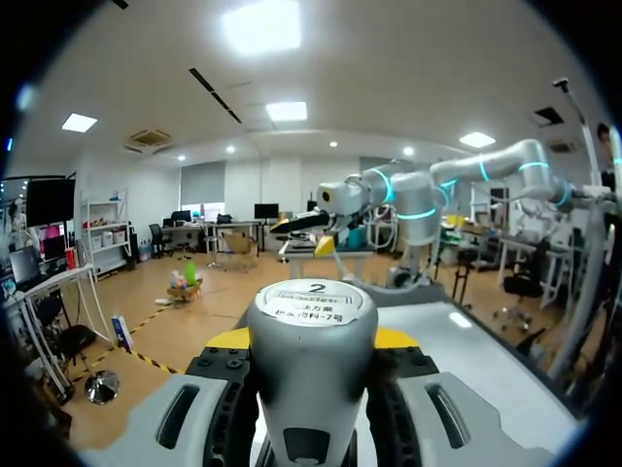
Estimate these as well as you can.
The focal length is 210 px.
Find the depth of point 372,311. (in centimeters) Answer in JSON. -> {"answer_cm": 7.4}
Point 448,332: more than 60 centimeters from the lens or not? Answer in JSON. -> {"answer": false}
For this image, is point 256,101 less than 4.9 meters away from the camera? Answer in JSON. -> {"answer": true}
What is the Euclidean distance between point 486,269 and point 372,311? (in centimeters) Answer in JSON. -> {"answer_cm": 469.6}
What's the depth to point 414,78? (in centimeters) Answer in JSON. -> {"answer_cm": 163.4}
